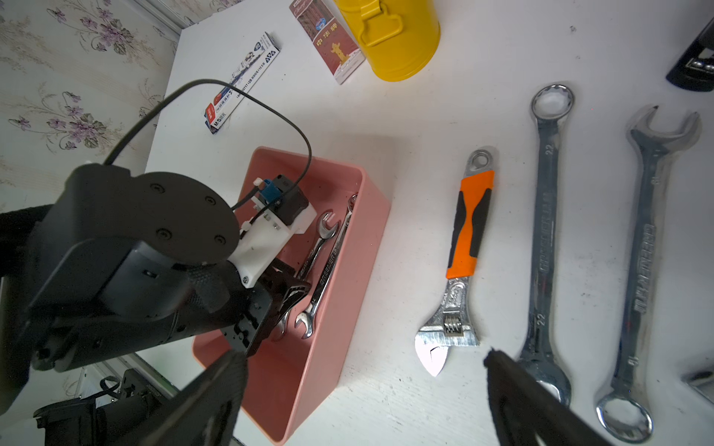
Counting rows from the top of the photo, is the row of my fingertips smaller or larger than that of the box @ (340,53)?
larger

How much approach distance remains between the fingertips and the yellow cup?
234 mm

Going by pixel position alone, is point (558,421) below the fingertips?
yes

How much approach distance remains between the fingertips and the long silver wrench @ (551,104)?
193 mm

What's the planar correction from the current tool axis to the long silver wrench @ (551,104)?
179 mm right, then 75 mm up

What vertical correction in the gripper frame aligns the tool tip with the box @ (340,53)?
129 mm up

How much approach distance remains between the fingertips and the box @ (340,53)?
352 mm

